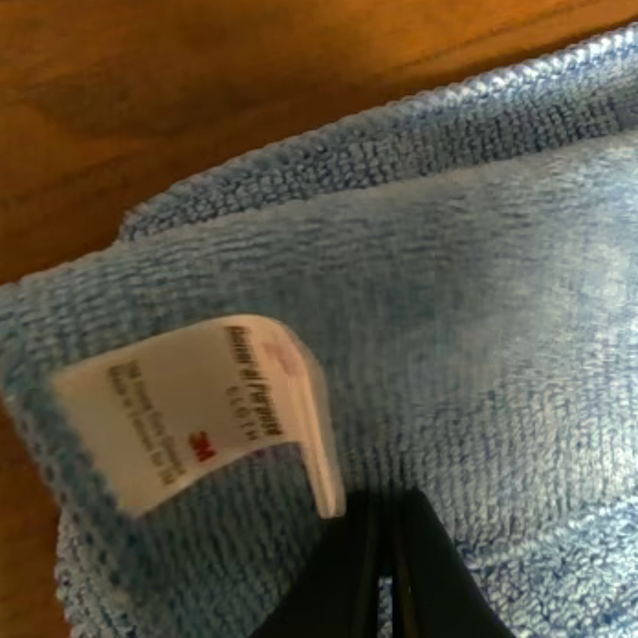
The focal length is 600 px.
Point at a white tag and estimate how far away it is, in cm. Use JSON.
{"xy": [206, 393], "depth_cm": 8.1}
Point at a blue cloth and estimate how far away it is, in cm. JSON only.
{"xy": [615, 286], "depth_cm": 9.3}
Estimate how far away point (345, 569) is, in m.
0.067
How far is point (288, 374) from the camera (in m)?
0.083
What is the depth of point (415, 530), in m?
0.077
